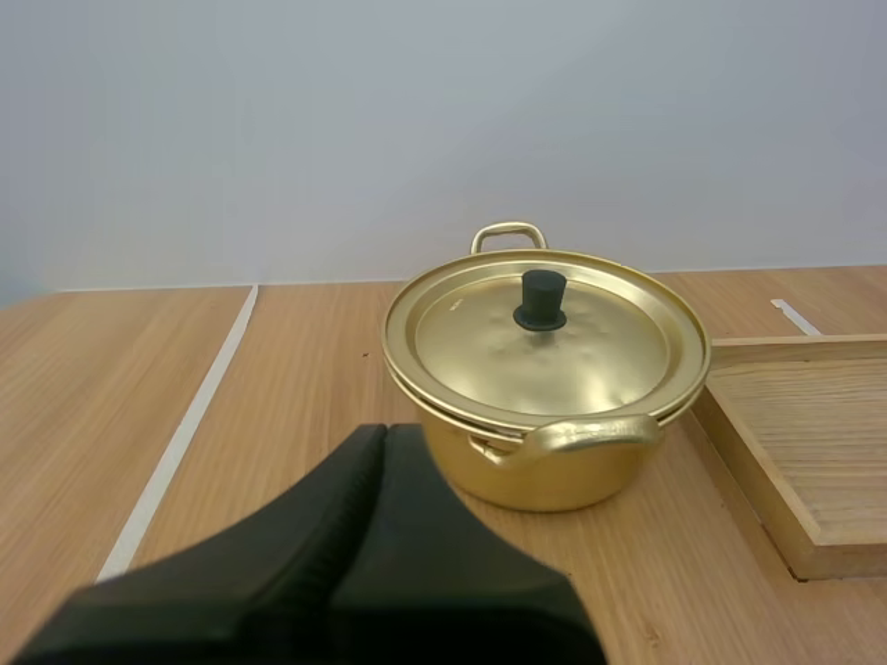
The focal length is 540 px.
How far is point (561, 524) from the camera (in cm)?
26.9
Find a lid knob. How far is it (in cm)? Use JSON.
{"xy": [537, 315], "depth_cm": 27.7}
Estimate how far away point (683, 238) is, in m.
0.49
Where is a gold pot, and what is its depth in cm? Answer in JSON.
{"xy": [546, 363], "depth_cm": 25.7}
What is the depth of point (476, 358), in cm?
26.5
